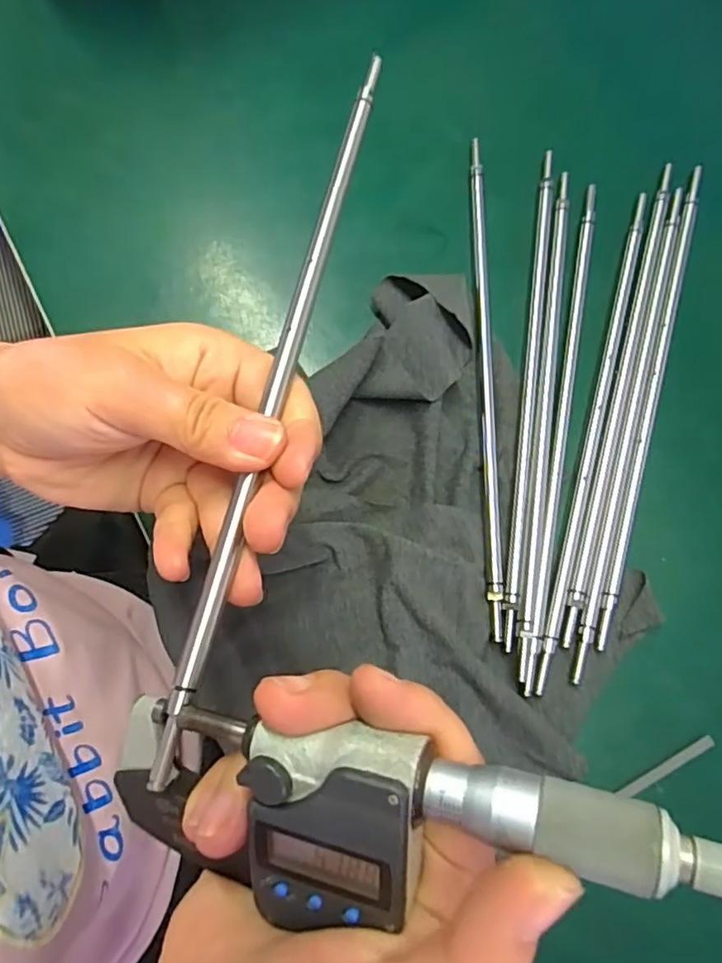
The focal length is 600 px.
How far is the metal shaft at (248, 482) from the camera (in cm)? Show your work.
Edges: (376, 54), (152, 791)
Actual size ≈ 26.3 cm
Size in the image = √((376 - 152)² + (791 - 54)²) = 770 px
Distance = focal length × actual size / size in the image = 600 × 26.3 / 770 = 20.5 cm
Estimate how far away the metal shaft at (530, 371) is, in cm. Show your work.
Edges: (549, 150), (508, 652)
Actual size ≈ 26.1 cm
Size in the image = √((549 - 508)² + (652 - 150)²) = 504 px
Distance = focal length × actual size / size in the image = 600 × 26.1 / 504 = 31.1 cm
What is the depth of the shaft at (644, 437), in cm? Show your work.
Edges: (696, 167), (595, 651)
Actual size ≈ 25.7 cm
Size in the image = √((696 - 595)² + (651 - 167)²) = 494 px
Distance = focal length × actual size / size in the image = 600 × 25.7 / 494 = 31.2 cm
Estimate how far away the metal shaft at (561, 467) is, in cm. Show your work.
Edges: (590, 185), (528, 692)
Actual size ≈ 26.0 cm
Size in the image = √((590 - 528)² + (692 - 185)²) = 511 px
Distance = focal length × actual size / size in the image = 600 × 26.0 / 511 = 30.5 cm
